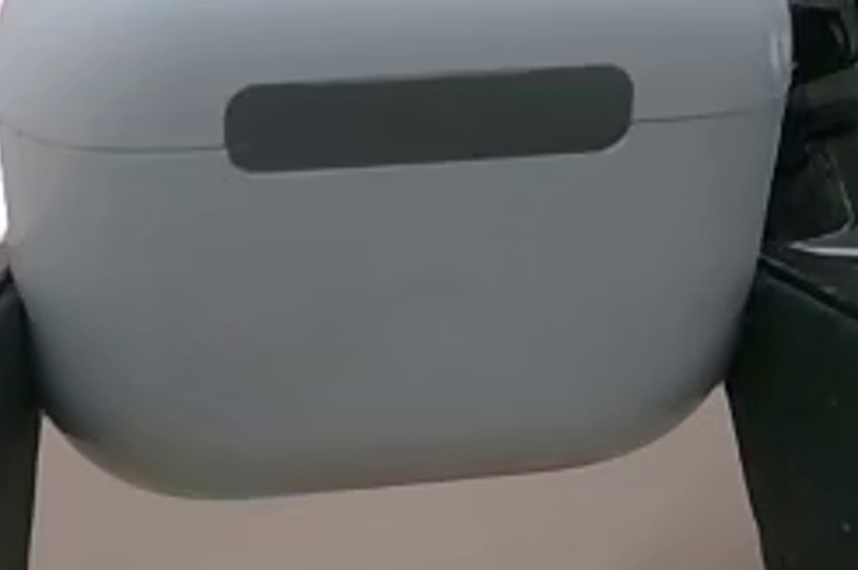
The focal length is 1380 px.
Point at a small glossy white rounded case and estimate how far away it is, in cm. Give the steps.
Position in the image: (383, 148)
Edge pixels: (8, 200), (776, 141)
Apparent size = √((776 - 8)² + (200 - 141)²) = 770 px
Actual size ≈ 4.9 cm
Distance from the camera = focal length × actual size / apparent size = 1380 × 4.9 / 770 = 8.8 cm
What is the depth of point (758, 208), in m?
0.091
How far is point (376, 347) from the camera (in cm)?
9.0
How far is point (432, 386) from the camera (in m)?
0.092
